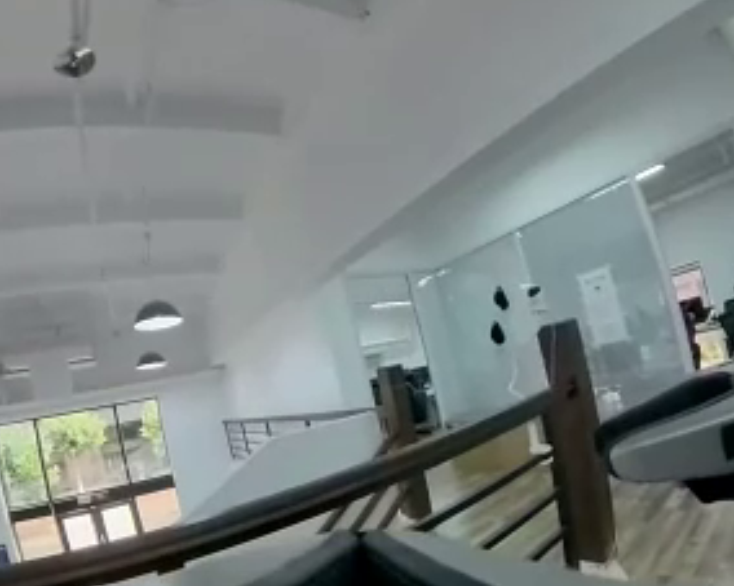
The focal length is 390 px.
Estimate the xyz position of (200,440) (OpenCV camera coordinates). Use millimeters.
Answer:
(-3078, 2679, 6496)

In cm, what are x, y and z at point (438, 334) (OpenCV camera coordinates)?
(92.5, 52.8, 500.6)

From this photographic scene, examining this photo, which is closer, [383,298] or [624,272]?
[624,272]

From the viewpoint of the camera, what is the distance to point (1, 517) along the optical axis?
481.7 centimetres

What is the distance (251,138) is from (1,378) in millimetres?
6108

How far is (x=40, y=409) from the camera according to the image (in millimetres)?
5425

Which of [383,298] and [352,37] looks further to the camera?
[383,298]

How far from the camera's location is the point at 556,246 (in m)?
3.796

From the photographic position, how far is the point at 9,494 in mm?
5075

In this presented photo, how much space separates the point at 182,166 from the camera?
3.989 m

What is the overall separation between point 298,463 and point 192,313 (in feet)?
17.892

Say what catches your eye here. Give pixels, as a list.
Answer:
- white beamed ceiling (40, 24)

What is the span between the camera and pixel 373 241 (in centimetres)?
298.8

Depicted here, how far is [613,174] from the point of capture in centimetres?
325.7

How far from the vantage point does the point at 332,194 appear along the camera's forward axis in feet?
10.409

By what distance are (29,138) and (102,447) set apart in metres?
5.515

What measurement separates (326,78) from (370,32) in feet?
2.076

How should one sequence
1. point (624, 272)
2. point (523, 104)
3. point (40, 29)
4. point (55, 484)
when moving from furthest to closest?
point (55, 484)
point (624, 272)
point (40, 29)
point (523, 104)
